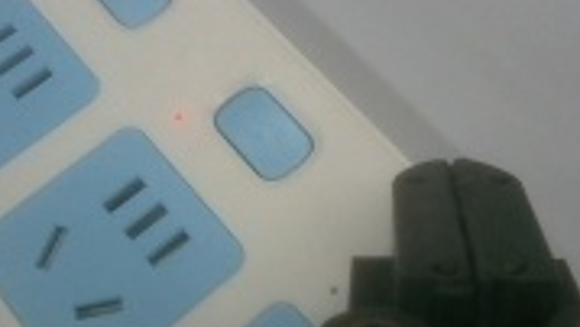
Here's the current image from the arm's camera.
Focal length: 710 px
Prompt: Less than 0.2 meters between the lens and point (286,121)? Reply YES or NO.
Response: YES

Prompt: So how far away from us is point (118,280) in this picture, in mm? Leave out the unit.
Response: 120

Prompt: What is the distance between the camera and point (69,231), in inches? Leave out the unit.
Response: 4.9

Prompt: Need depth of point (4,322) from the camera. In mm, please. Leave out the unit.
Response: 121

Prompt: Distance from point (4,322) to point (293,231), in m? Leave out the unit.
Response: 0.049

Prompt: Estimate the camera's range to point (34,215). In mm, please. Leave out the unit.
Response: 127

